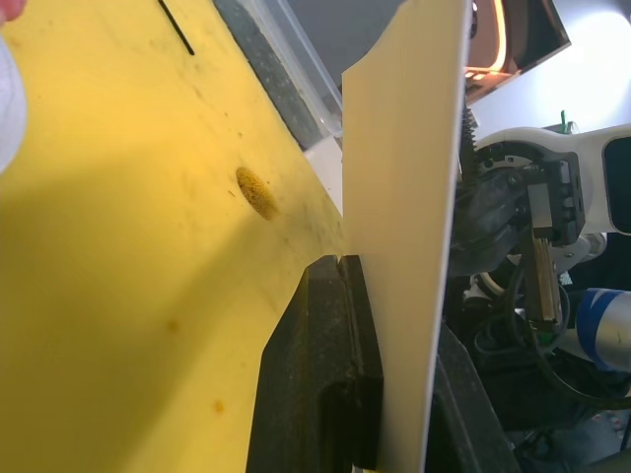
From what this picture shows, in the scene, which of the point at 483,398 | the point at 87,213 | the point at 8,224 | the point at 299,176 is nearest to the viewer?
the point at 483,398

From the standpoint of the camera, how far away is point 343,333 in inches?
2.52

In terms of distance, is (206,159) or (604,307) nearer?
(206,159)

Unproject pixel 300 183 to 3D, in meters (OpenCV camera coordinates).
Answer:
(-0.015, -0.048, 0.358)

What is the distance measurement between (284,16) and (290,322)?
522mm

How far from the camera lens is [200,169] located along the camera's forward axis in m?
0.224

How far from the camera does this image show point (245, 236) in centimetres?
23.2

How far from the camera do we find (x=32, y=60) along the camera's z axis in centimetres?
15.4

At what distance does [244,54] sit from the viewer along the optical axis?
1.311ft

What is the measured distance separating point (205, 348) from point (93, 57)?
0.150 metres

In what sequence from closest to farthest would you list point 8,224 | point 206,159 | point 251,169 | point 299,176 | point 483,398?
point 483,398
point 8,224
point 206,159
point 251,169
point 299,176

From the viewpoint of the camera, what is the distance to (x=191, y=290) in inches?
6.77

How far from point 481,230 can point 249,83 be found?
30.0 cm

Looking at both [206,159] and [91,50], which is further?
[206,159]

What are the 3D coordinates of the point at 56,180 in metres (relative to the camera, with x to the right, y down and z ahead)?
(-0.094, -0.020, 0.139)

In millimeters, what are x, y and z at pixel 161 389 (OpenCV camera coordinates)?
(-54, 53, 134)

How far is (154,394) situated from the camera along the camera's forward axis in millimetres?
131

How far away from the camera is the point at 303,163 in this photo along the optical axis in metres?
0.397

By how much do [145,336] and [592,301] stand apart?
337 mm

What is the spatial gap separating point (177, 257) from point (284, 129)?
25.0 centimetres

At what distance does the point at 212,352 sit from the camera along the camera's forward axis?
0.541 feet

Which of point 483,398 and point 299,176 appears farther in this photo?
point 299,176
